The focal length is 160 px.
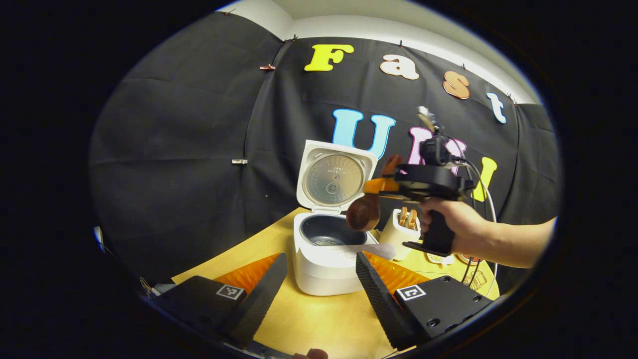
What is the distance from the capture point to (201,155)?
0.63 m

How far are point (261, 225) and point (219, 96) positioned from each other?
0.94 metres

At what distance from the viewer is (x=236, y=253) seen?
0.43 m

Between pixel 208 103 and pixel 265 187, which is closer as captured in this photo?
pixel 208 103

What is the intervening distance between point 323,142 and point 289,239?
0.41 meters

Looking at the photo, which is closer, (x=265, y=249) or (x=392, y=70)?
(x=265, y=249)

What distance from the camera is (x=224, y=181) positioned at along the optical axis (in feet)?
2.64

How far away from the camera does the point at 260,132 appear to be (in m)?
0.89

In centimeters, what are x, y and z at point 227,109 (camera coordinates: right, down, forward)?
(-50.4, -45.2, 67.3)

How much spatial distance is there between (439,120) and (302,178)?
81.9cm

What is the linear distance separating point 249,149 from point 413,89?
1062 millimetres

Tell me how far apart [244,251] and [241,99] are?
88.2 centimetres

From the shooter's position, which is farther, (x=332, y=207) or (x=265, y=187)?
(x=265, y=187)

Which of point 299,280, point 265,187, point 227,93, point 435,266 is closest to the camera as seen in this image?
point 299,280

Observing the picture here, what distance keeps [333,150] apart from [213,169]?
66.6 cm

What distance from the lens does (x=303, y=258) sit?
0.30m

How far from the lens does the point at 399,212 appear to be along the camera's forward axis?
62.8 cm

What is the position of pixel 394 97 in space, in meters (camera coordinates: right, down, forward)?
(0.410, -0.529, 0.690)

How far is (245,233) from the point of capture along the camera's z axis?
3.380ft

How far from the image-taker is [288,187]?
3.111 feet

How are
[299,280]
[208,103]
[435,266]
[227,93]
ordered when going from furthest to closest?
1. [227,93]
2. [208,103]
3. [435,266]
4. [299,280]

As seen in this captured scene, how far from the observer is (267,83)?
81.0 cm

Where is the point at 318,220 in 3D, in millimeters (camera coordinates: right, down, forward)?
(-5, 146, 530)
